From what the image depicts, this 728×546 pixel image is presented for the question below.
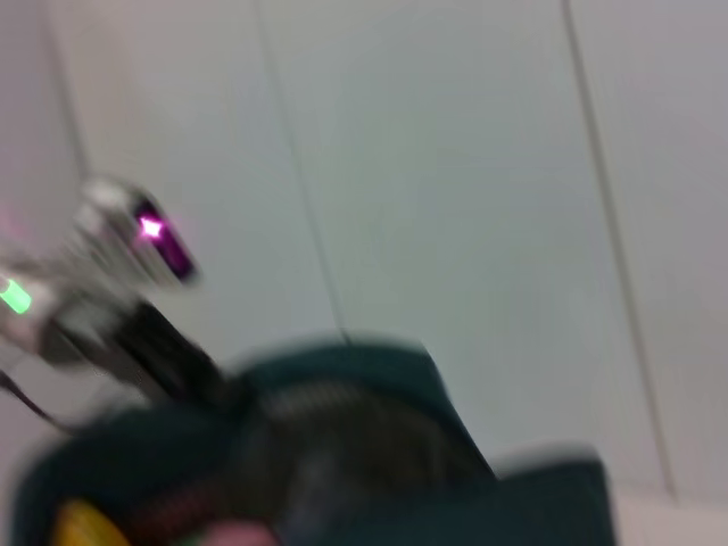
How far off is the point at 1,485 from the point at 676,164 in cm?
118.7

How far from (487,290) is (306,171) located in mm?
239

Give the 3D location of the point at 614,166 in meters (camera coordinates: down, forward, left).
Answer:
(-0.073, 0.465, -0.163)

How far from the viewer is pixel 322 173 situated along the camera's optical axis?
68.5 cm

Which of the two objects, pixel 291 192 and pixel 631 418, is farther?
pixel 291 192

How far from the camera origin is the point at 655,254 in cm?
46.2

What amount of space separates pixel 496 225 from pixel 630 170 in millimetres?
118

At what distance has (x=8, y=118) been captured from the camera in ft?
3.86

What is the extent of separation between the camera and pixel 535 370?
1.843ft

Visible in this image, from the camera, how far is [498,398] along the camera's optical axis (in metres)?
0.60

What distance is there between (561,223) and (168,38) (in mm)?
550

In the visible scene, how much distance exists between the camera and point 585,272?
50.3 cm

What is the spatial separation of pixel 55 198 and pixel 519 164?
0.97 meters

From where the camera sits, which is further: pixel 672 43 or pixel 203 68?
pixel 203 68

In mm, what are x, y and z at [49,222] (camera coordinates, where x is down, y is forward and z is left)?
(-92, 1218, 564)

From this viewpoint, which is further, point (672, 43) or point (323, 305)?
point (323, 305)

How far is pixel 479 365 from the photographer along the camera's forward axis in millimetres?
605

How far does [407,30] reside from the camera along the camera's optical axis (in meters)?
0.56

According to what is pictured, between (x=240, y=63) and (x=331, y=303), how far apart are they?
272 mm

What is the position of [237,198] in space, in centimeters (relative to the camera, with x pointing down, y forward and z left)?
(-9.0, 80.8, 15.8)

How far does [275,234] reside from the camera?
773 millimetres
